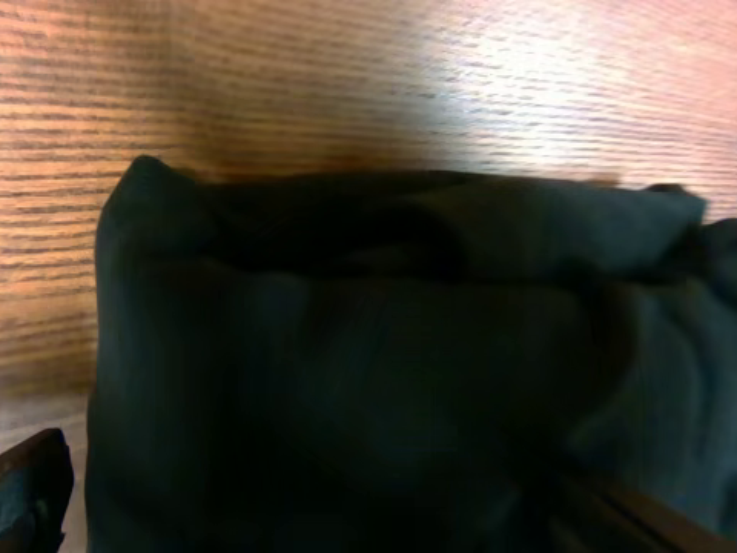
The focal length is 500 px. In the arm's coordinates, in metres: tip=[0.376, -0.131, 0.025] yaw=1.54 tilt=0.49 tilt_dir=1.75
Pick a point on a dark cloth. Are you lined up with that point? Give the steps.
Dark cloth: pixel (387, 335)
Going straight down, the gripper lands at: (289, 454)
Error right in the image: about 0.018 m
Error up in the image: about 0.023 m
Image right, in the arm's axes = (cos(yaw), sin(yaw)) = (cos(1.54), sin(1.54)) = (0.031, 1.000)
Image up, in the arm's axes = (-sin(yaw), cos(yaw)) = (-1.000, 0.031)
Move = error right * image right + error up * image up = 0.018 * (0.031, 1.000) + 0.023 * (-1.000, 0.031) = (-0.022, 0.019) m
New position = tip + move = (0.376, -0.131) + (-0.022, 0.019) = (0.354, -0.112) m
Length of the move = sqrt((-0.022)^2 + 0.019^2) = 0.029 m
Lined up (within 0.02 m)? 0.029 >= 0.02, so no
